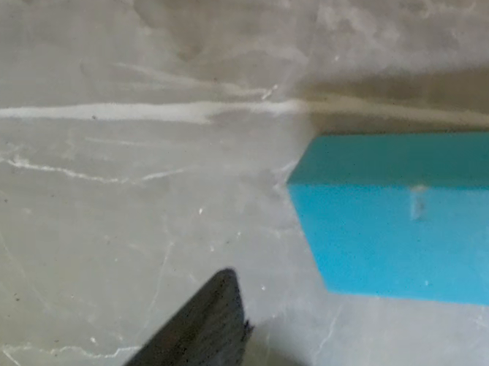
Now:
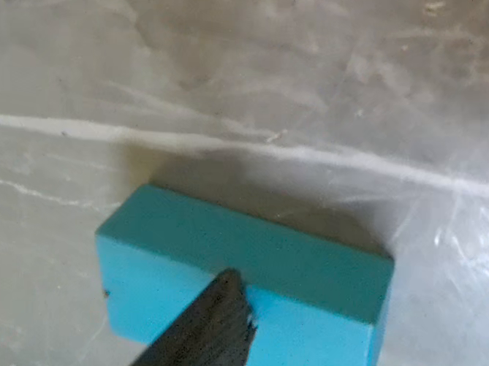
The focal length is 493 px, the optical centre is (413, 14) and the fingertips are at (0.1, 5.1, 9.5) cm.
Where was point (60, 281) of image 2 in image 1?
[116, 254]
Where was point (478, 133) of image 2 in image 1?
[444, 62]
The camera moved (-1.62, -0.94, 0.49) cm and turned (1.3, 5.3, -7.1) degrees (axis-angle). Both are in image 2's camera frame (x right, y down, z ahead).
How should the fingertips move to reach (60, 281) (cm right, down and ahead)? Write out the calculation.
In image 1: (116, 254)
Lens distortion: small
With the camera's turn undone = (116, 254) rotated by (-1.3, -5.3, 7.1) degrees = (15, 240)
Disparity in x = 15 - 60 = -45 px
Pixels from centre = 15 - 413 = -398 px
Depth = (focal length * move right - pixels from centre * move ahead) / disparity = (493 * (-1.62) - (-398) * 0.49) / (-45) = (-798.66 - (-195.02)) / (-45) = -603.64 / (-45) = 13.4 cm
Right of the camera ≈ -9.7 cm
Down from the camera ≈ 6.8 cm
Offset = (right, down, depth) - fingertips = (-9.7, 6.8, 13.4) - (0.1, 5.1, 9.5) = (-9.8, 1.7, 3.9) cm
Would the fingertips close on that exact spot? no
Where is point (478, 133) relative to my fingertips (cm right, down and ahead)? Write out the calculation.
In image 1: (444, 62)
Lens distortion: small
With the camera's turn undone = (444, 62) rotated by (-1.3, -5.3, 7.1) degrees = (392, 74)
Disparity in x = 392 - 478 = -86 px
Pixels from centre = 392 - 413 = -21 px
Depth = (focal length * move right - pixels from centre * move ahead) / disparity = (493 * (-1.62) - (-21) * 0.49) / (-86) = (-798.66 - (-10.29)) / (-86) = -788.37 / (-86) = 9.2 cm
Right of the camera = (x - centre x) * depth / focal length = (478 - 413) * 9.2 / 493 = 1.2 cm
Down from the camera = (y - centre y) * depth / focal length = (133 - 14) * 9.2 / 493 = 2.2 cm
Offset = (right, down, depth) - fingertips = (1.2, 2.2, 9.2) - (0.1, 5.1, 9.5) = (1.1, -2.9, -0.3) cm
Would the fingertips close on that exact spot? no
